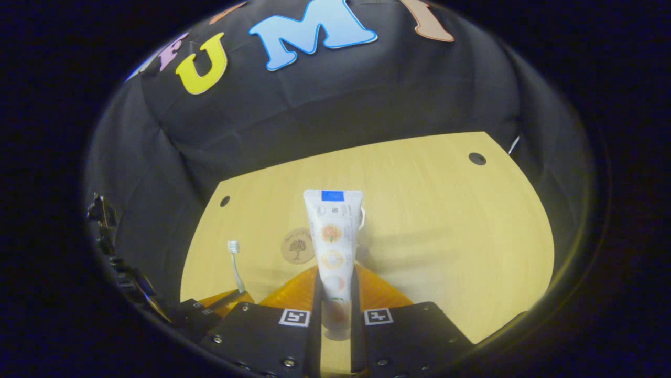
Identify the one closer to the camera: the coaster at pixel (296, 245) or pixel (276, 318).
Pixel (276, 318)
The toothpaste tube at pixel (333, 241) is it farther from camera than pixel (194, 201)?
No
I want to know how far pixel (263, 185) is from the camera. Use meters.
0.522 meters
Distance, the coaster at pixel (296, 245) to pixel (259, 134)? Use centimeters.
51.5 centimeters
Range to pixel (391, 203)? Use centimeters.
34.0 centimeters
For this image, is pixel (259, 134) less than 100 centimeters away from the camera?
Yes
